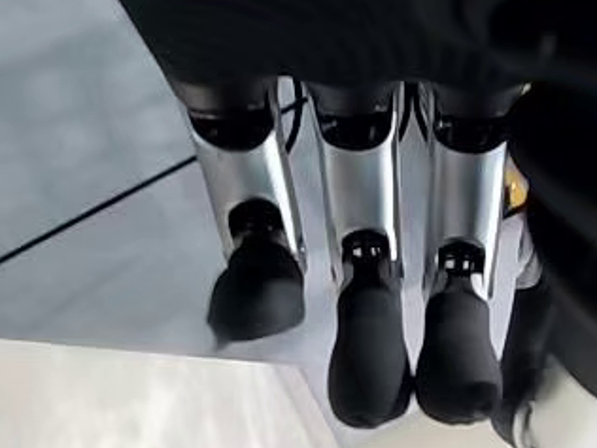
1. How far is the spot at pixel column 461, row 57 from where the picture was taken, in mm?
76 mm.
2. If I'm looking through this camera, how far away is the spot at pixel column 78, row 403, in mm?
191 mm.
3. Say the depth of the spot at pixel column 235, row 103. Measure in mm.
121 mm.
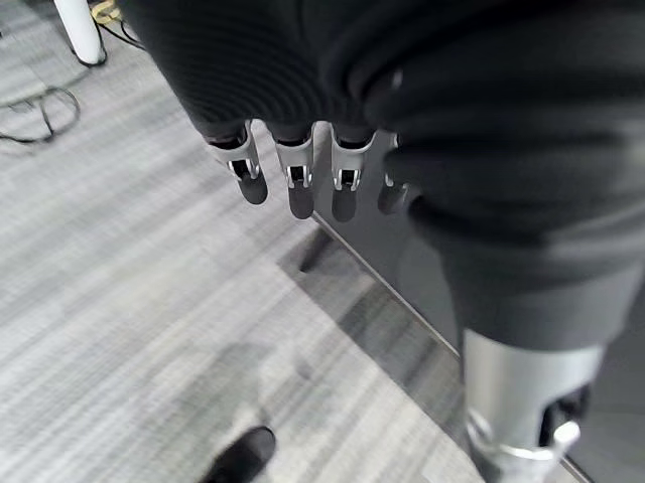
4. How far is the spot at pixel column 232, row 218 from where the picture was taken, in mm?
663 mm.
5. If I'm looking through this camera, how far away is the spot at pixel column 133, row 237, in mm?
609 mm.
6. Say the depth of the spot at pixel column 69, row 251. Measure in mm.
575 mm.
